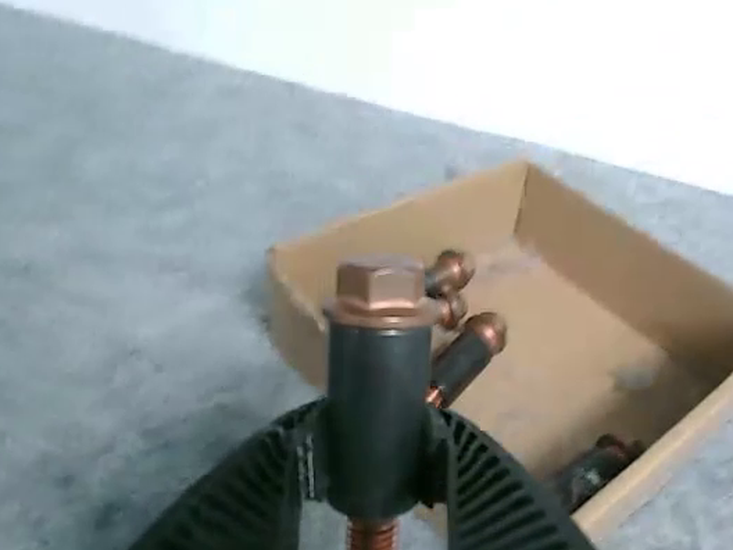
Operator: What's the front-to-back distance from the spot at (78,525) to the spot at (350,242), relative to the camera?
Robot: 7.2 cm
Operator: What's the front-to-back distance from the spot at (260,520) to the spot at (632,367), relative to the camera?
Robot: 20.4 cm
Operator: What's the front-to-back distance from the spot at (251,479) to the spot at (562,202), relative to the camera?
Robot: 22.5 cm
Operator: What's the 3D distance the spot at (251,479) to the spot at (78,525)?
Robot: 14.8 cm
